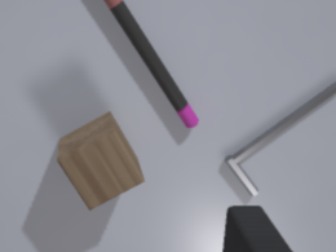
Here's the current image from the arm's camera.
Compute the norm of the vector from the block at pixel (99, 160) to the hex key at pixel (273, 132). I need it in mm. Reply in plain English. My estimate is 96 mm.
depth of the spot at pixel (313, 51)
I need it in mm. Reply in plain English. It's about 233 mm away.
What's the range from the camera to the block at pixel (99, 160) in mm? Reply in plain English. I'd say 198 mm.
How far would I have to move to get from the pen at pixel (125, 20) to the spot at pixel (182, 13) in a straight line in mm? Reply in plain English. approx 30 mm
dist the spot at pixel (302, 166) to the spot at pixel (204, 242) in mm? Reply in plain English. About 70 mm.
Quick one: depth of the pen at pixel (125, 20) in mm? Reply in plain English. Depth: 201 mm.
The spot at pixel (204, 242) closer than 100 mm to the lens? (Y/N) N.
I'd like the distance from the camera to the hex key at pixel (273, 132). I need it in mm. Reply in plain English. Roughly 239 mm.
